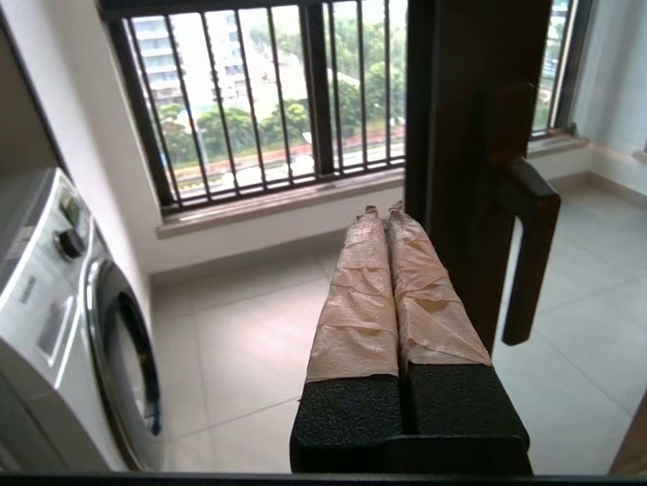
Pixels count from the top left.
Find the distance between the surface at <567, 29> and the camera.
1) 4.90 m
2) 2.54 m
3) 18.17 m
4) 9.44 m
2) 2.54 m

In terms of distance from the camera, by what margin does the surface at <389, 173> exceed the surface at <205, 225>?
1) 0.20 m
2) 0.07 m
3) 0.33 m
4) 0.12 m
3) 0.33 m

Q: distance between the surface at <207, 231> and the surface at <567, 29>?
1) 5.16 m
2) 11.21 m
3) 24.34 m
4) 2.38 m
4) 2.38 m

